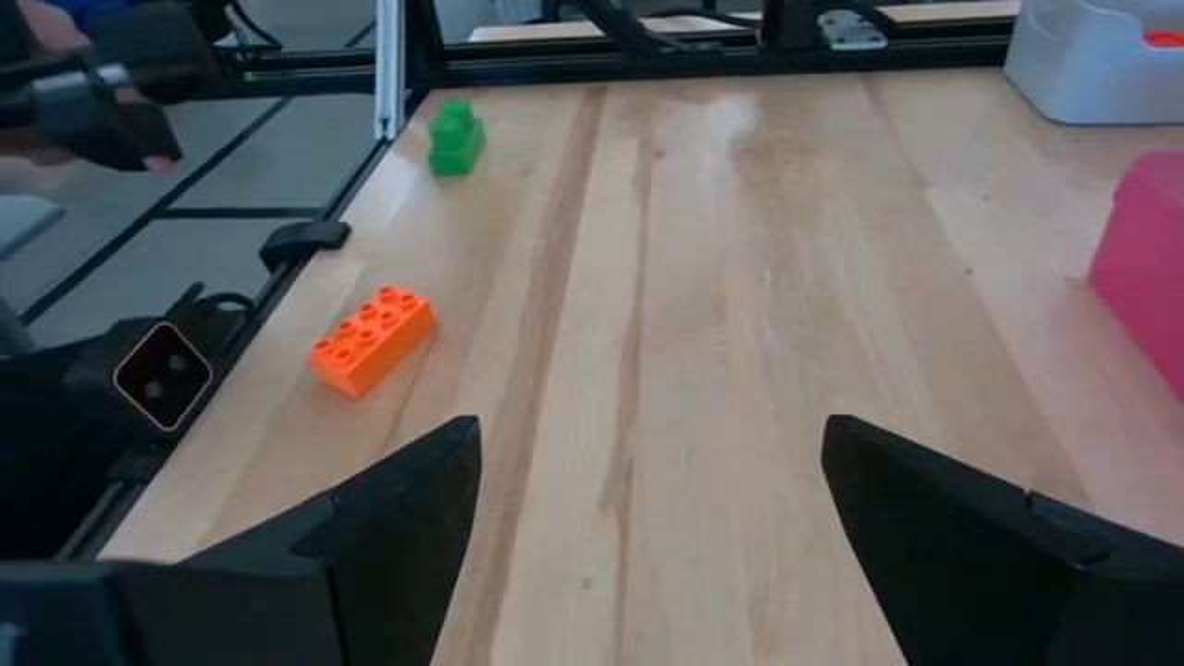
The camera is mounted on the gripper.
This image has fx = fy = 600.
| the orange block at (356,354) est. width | 0.036 meters |
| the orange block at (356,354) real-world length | 0.064 meters |
